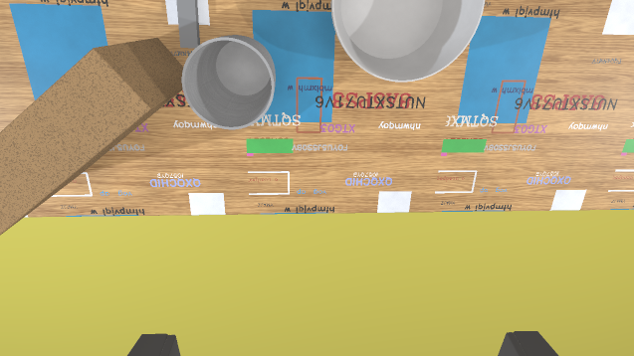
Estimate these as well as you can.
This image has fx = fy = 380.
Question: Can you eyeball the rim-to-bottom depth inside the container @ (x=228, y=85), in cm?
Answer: 14.1 cm

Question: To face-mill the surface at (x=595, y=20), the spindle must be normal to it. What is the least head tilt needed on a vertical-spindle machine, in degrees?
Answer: 0 degrees

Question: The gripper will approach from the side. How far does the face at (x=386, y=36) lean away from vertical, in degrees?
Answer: 90 degrees

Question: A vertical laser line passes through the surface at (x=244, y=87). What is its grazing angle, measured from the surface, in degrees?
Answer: 90 degrees

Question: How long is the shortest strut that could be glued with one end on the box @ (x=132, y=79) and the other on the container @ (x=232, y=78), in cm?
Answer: 2.3 cm

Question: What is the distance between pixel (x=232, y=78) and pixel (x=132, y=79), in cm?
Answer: 17.4 cm

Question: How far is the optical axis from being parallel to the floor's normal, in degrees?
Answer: 23 degrees

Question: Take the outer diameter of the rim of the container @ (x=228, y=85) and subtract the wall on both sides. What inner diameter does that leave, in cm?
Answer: 8.6 cm

